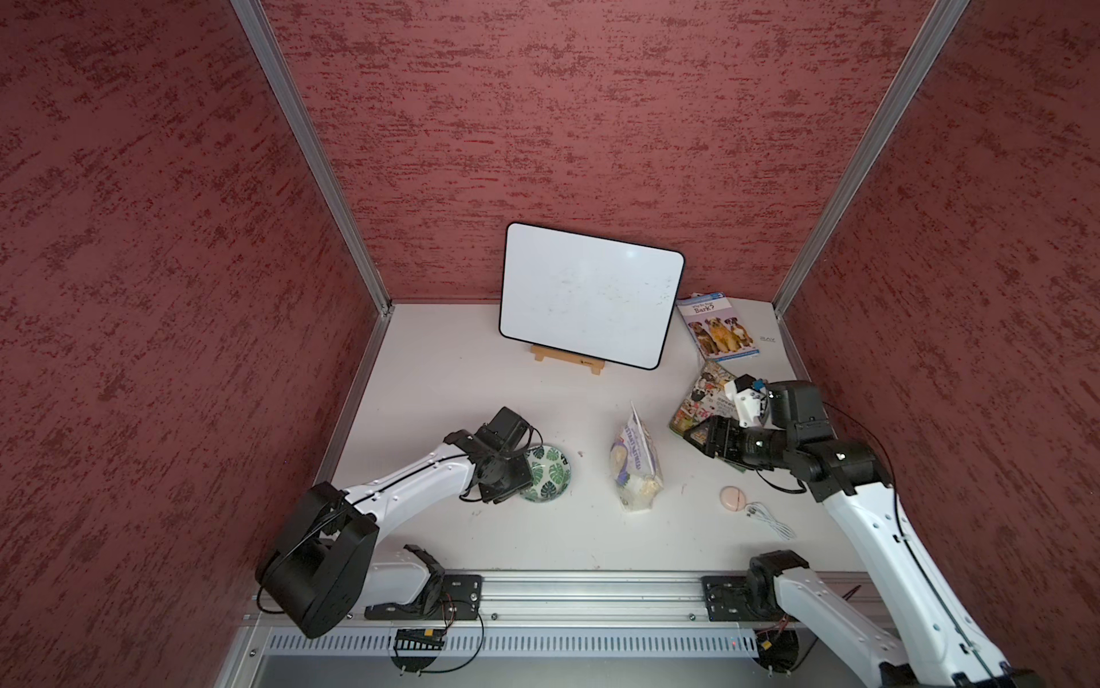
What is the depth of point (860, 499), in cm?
46.9
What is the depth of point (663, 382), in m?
1.067
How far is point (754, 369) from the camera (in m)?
1.091
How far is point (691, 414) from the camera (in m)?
0.990
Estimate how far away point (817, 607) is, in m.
0.567
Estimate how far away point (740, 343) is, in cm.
111.1
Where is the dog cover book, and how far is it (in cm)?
(720, 335), 113.1 cm
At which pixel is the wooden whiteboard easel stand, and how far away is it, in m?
(597, 367), 1.051 m
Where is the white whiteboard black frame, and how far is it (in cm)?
(607, 303), 97.5 cm
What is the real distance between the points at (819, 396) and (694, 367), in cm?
53.7
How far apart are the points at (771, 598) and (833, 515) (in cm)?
25.3
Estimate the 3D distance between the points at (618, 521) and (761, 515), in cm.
28.9
